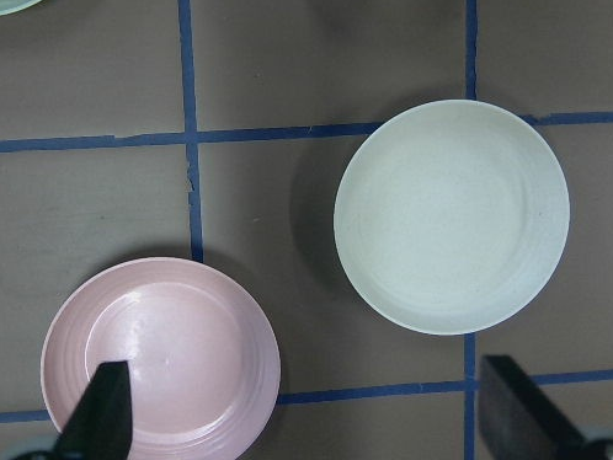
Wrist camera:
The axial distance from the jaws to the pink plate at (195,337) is 34 centimeters.
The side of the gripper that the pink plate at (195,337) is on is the left.
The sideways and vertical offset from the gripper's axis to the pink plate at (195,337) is 7 centimeters left and 13 centimeters down.
